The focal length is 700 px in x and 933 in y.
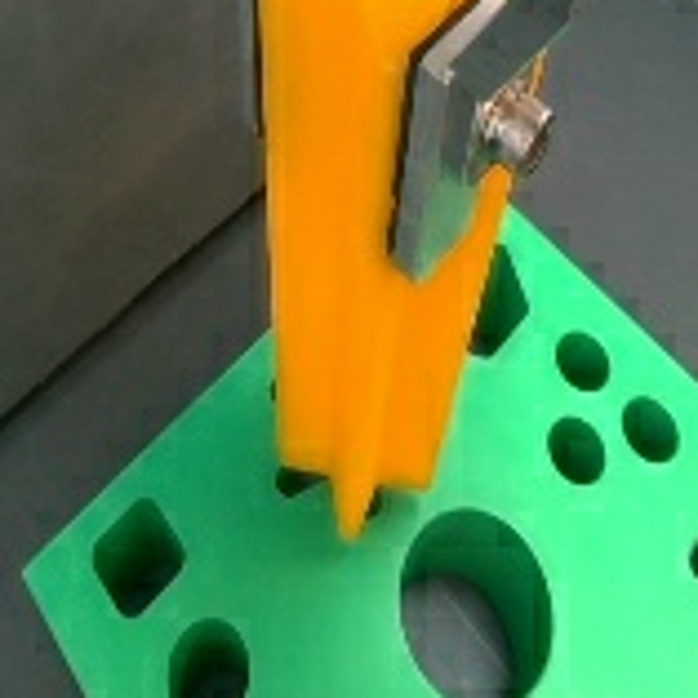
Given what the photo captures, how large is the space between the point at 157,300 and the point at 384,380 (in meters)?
0.200

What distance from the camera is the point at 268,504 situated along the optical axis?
25.3 centimetres

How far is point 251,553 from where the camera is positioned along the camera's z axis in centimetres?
24.6

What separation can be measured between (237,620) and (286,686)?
23 millimetres

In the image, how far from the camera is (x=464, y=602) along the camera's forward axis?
291 mm

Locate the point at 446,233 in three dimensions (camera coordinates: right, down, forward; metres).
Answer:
(0.018, -0.017, 0.133)

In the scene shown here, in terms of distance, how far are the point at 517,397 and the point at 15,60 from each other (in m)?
0.240

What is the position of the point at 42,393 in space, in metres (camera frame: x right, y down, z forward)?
(-0.144, 0.016, 0.319)

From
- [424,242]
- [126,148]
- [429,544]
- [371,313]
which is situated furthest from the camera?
[126,148]

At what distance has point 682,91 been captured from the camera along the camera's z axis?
17.35 inches

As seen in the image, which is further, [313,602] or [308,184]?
[313,602]

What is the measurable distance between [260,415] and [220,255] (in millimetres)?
112

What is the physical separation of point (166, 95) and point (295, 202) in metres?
0.216

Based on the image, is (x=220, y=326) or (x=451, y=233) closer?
(x=451, y=233)

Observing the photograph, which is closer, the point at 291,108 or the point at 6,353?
the point at 291,108

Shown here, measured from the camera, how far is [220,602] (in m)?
0.237

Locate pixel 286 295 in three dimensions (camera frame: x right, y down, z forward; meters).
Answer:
(-0.015, -0.010, 0.164)

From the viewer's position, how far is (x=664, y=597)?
0.251 m

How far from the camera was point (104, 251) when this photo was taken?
32.4 centimetres

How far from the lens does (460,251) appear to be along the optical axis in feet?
0.503

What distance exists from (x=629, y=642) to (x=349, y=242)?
16.3cm

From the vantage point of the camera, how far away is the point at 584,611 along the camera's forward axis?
0.246 metres

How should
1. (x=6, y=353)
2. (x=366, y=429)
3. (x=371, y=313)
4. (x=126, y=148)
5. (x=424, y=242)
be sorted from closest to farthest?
(x=424, y=242) < (x=371, y=313) < (x=366, y=429) < (x=6, y=353) < (x=126, y=148)
